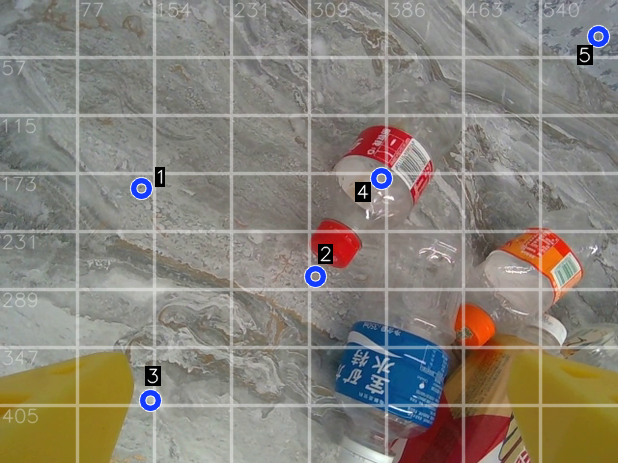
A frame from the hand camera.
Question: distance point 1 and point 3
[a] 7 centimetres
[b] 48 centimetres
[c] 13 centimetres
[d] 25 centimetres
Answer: c

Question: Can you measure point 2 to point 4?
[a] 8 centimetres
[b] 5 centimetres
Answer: a

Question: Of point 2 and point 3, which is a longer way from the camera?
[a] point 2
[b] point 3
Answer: a

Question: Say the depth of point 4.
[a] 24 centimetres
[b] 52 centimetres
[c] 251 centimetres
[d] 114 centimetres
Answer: a

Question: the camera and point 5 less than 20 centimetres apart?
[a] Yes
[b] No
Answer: b

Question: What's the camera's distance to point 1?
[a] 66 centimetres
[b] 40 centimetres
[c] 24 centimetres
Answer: c

